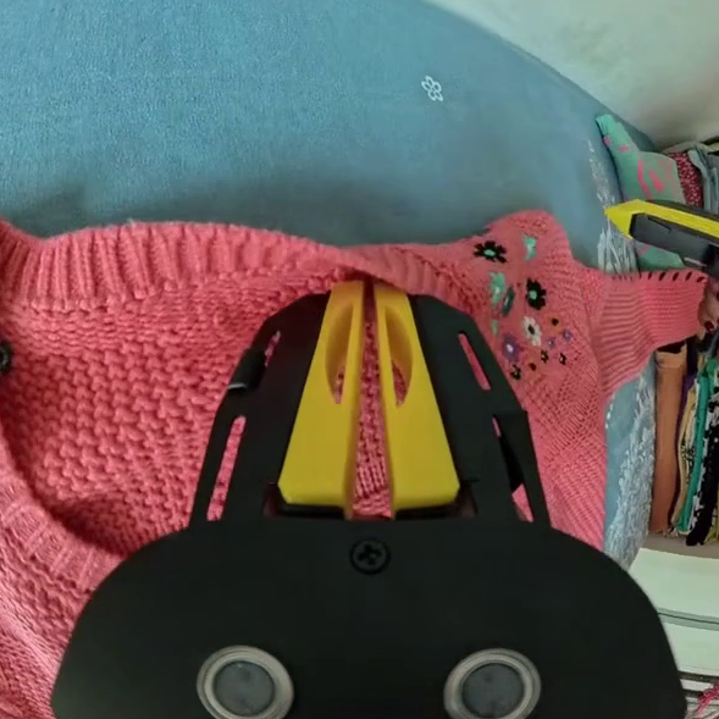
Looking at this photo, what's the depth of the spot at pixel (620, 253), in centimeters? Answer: About 45.5 cm
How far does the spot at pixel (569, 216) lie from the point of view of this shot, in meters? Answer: About 0.361 m
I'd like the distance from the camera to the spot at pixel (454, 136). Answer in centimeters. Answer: About 24.8 cm
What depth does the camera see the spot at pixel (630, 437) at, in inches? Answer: About 19.5 in
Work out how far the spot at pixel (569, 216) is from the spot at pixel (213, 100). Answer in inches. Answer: About 16.3 in
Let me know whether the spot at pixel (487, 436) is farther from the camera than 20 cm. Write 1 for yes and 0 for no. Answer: 0
